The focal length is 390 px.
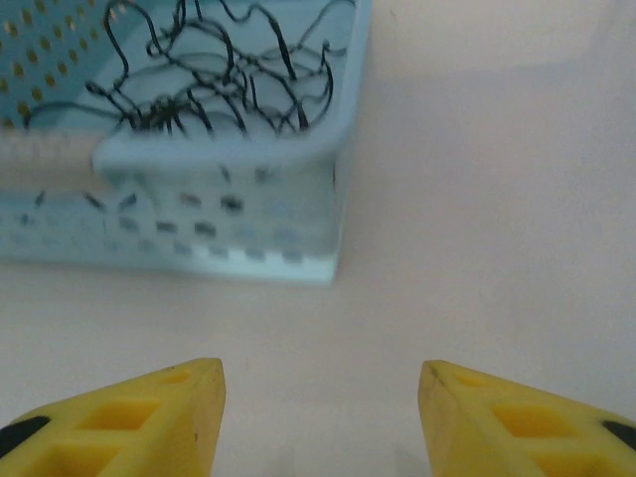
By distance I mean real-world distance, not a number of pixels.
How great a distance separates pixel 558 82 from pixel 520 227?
121 millimetres

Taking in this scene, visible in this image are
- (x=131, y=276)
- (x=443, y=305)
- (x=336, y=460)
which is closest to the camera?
(x=336, y=460)

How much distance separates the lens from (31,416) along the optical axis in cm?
6.5

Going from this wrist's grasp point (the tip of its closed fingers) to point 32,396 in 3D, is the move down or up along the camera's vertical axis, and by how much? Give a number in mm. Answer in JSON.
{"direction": "down", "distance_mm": 26}

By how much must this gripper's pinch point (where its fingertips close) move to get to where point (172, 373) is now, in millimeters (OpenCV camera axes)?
(-32, -5, -12)

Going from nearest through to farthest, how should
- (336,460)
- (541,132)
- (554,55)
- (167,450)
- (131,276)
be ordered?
(167,450) → (336,460) → (131,276) → (541,132) → (554,55)

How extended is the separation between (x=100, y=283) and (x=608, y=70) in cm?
30.8

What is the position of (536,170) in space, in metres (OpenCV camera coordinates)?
(0.109, -0.034, 0.192)

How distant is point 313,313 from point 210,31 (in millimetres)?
251

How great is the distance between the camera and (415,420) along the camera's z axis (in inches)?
5.12

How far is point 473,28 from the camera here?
28.2 centimetres

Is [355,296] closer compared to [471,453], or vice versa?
[471,453]

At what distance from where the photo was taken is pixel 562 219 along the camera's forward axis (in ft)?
0.568

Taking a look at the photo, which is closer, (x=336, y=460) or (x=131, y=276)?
(x=336, y=460)

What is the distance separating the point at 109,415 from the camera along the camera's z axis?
71mm

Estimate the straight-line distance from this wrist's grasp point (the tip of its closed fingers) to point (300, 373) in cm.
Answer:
5.3

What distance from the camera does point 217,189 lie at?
114 mm

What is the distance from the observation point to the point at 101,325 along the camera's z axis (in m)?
0.163

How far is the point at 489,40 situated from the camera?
27.0 centimetres

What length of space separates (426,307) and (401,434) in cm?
4.8

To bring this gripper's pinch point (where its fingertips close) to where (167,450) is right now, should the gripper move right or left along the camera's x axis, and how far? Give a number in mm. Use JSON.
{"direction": "left", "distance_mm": 25}

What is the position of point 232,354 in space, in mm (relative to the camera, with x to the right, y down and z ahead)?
(-32, 45, 150)

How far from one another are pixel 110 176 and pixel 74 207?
0.136 ft

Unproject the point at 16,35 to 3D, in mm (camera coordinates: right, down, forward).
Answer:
(-171, -116, 221)

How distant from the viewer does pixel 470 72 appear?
249 millimetres

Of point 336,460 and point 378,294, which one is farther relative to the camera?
point 378,294

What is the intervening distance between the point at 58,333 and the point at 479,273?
178mm
